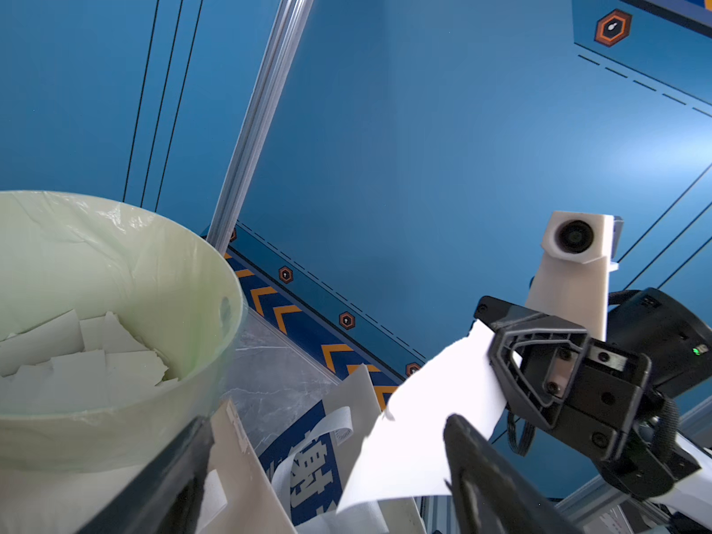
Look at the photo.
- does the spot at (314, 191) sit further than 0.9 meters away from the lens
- nope
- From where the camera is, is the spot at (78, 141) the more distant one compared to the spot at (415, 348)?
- nope
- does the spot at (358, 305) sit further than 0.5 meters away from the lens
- yep
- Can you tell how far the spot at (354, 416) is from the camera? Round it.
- around 0.35 meters
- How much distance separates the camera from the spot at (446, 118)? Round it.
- around 0.59 meters
